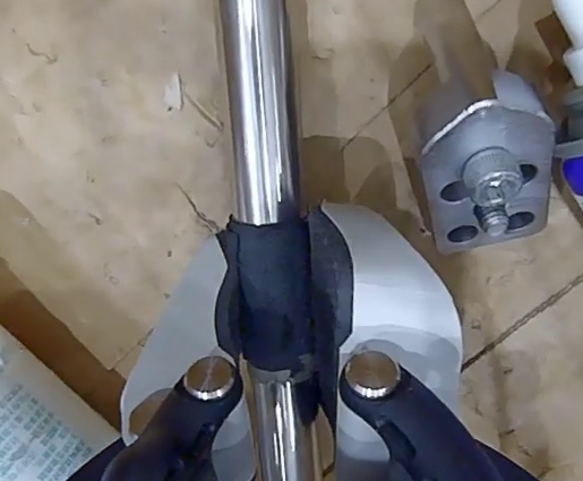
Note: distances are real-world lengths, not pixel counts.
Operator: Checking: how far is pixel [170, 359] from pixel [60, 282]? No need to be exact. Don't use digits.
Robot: Seven centimetres.
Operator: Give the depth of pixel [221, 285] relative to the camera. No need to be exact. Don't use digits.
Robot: Ten centimetres.
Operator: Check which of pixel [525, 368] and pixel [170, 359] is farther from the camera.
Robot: Pixel [525, 368].
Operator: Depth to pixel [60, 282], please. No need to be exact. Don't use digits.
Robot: Fifteen centimetres.
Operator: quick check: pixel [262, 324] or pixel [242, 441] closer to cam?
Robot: Pixel [242, 441].
